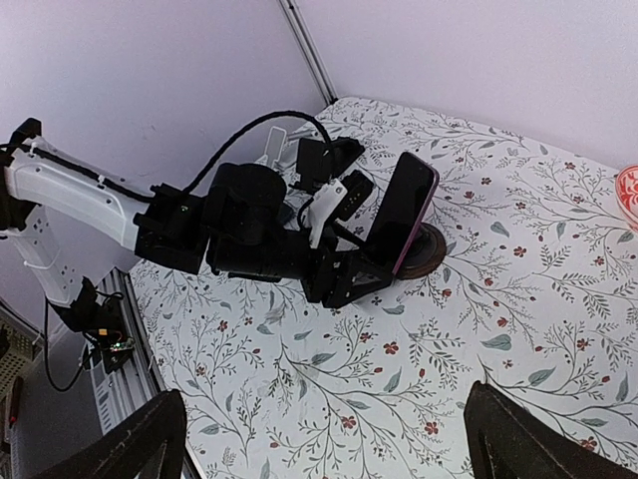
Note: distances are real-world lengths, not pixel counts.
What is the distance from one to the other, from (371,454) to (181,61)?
79.5 cm

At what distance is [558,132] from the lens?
1.474 ft

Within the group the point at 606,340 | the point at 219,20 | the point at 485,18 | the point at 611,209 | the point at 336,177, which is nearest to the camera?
the point at 606,340

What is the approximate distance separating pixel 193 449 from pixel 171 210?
0.994ft

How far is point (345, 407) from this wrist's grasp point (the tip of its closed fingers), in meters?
0.28

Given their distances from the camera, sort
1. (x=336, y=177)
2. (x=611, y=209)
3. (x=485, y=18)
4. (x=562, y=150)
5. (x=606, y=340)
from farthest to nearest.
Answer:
1. (x=336, y=177)
2. (x=562, y=150)
3. (x=485, y=18)
4. (x=611, y=209)
5. (x=606, y=340)

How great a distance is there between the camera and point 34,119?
0.934 feet

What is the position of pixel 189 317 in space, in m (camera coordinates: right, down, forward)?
(-0.215, 0.132, 0.523)

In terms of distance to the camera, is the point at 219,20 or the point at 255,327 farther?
the point at 219,20

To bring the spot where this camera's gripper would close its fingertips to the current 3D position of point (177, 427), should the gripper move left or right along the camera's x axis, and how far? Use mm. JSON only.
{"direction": "left", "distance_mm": 45}

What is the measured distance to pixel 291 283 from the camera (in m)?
0.49

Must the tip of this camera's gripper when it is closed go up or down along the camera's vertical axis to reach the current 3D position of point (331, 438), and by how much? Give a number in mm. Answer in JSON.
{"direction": "down", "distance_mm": 161}

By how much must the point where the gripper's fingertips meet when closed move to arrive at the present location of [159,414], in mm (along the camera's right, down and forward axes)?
(-46, -4, -16)

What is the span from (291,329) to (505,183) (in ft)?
1.23

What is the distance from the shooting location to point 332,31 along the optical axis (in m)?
0.70

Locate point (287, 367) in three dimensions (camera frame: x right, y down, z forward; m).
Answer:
(-0.040, 0.161, 0.399)

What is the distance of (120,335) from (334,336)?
410 millimetres

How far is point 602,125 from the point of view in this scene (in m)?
0.37

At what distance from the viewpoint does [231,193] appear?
293mm

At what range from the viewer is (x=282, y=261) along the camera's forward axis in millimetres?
362

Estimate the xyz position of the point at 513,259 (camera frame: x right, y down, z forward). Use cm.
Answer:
(23.8, 2.7, 37.1)

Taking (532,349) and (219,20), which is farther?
(219,20)

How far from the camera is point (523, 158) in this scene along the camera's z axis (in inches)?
18.49

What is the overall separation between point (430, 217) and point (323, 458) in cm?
34.5

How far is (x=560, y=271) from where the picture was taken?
0.33 m

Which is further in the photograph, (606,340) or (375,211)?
(375,211)
